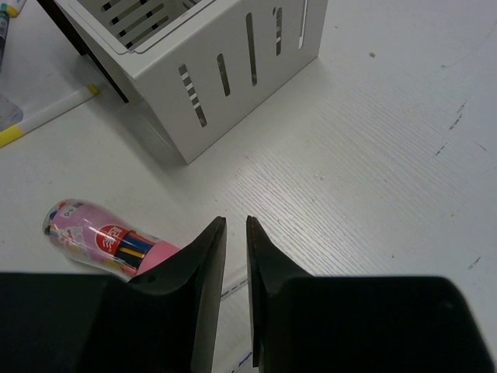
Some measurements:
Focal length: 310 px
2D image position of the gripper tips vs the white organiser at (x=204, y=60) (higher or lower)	Lower.
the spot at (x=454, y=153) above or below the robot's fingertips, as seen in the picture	Above.
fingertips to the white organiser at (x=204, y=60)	13.0 cm.
